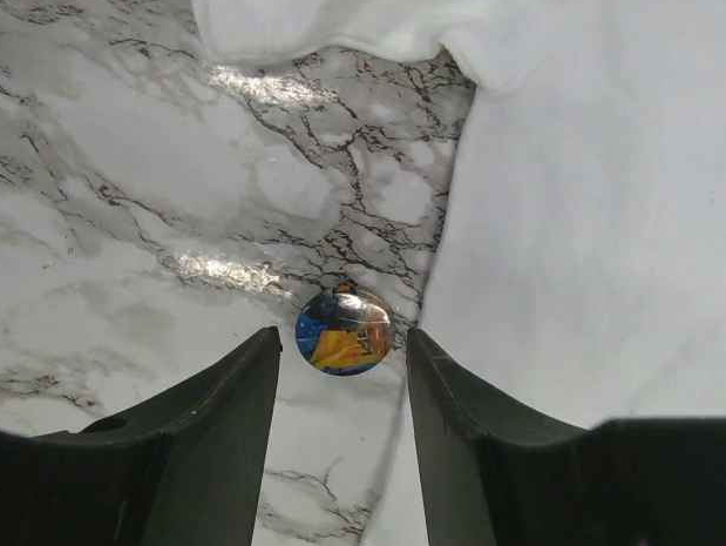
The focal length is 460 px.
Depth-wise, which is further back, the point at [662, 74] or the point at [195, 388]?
I'd go with the point at [662, 74].
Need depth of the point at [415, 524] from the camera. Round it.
Around 9 inches.
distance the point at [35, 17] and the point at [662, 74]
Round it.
9 inches or so.
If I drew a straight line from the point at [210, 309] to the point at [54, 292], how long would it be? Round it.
Looks like 3 inches.
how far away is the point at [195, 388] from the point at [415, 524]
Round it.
approx 8 inches
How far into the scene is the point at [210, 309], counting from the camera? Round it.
The depth is 8 inches.
